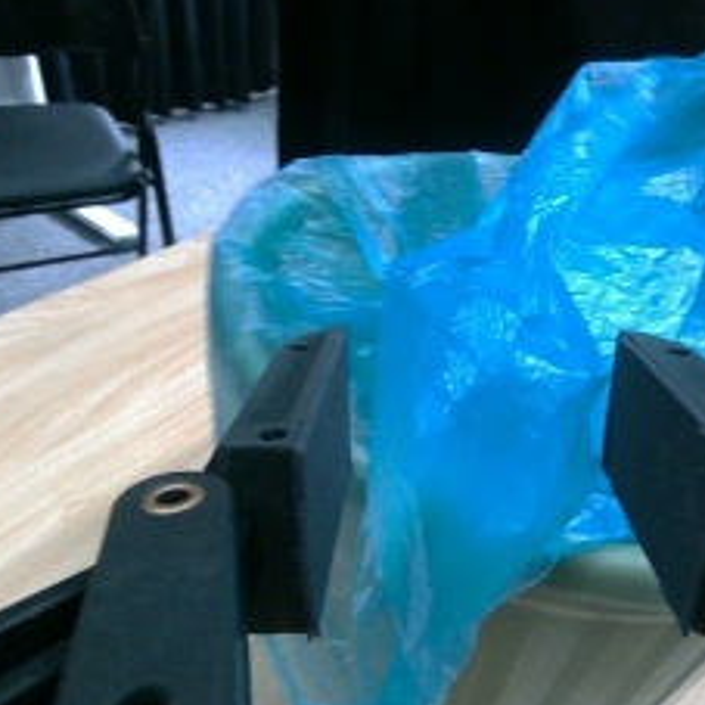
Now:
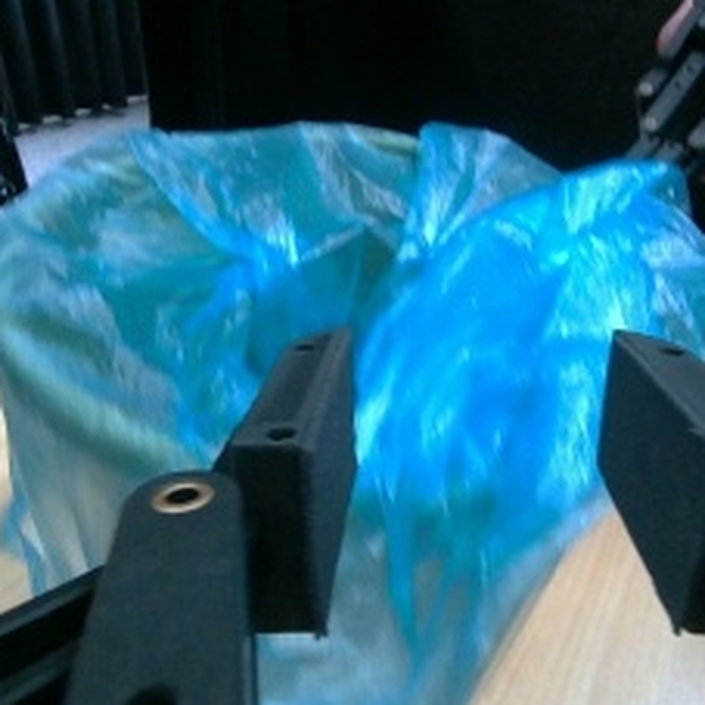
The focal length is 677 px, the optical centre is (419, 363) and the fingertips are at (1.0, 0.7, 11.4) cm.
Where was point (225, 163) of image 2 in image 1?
[402, 191]
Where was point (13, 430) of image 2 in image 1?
[223, 413]
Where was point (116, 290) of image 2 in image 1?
[306, 315]
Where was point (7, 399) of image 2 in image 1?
[225, 392]
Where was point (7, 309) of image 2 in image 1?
[238, 327]
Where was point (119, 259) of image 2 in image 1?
[307, 284]
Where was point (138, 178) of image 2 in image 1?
[324, 204]
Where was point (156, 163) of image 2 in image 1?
[341, 189]
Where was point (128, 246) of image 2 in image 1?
[314, 272]
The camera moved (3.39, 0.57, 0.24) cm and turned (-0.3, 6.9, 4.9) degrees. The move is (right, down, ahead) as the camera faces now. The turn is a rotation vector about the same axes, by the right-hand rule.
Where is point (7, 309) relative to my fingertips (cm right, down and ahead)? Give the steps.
Match in image 1: (238, 327)
Lens distortion: small
Without the rotation = (238, 327) rotated by (0.3, -6.9, -4.9) degrees = (145, 342)
Parallax in x = 145 - 7 = 138 px
Pixels from centre = 145 - 419 = -274 px
Depth = (focal length * move right - pixels from centre * move ahead) / parallax = (677 * 3.39 - (-274) * 0.24) / 138 = (2295.03 - (-65.76)) / 138 = 2360.79 / 138 = 17.1 cm
Right of the camera = (x - centre x) * depth / focal length = (7 - 419) * 17.1 / 677 = -10.4 cm
Down from the camera = (y - centre y) * depth / focal length = (309 - 363) * 17.1 / 677 = -1.4 cm
From the fingertips = (right, down, depth) - fingertips = (-10.4, -1.4, 17.1) - (1.0, 0.7, 11.4) = (-11.4, -2.1, 5.7) cm
Between the fingers? no
